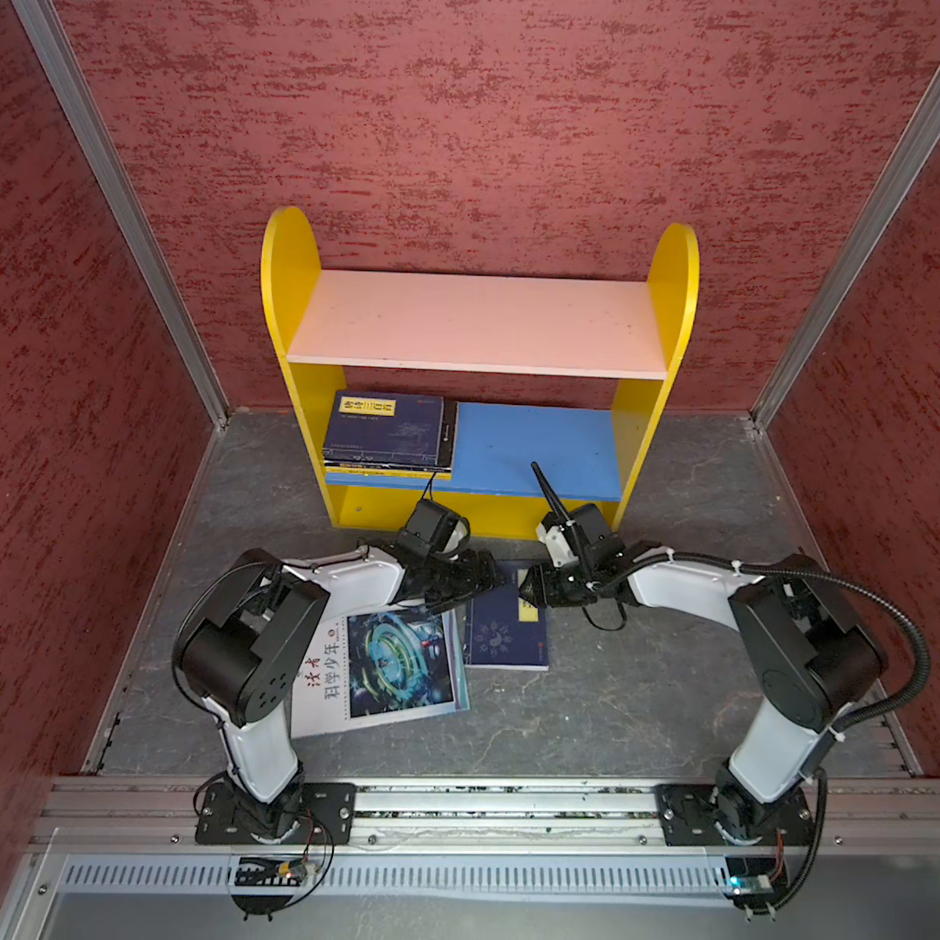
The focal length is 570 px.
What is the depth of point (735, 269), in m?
1.02
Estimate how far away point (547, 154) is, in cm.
86.4
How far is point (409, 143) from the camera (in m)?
0.85
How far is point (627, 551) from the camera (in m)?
0.73
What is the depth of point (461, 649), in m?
0.90
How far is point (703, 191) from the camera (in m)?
0.91
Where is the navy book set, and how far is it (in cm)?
(380, 430), 94.9 cm
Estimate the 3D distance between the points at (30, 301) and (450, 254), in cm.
61.6
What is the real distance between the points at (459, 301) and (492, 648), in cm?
53.2
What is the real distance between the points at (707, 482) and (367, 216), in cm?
81.3
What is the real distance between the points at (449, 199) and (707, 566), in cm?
68.3
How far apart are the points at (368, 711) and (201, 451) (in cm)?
69.6
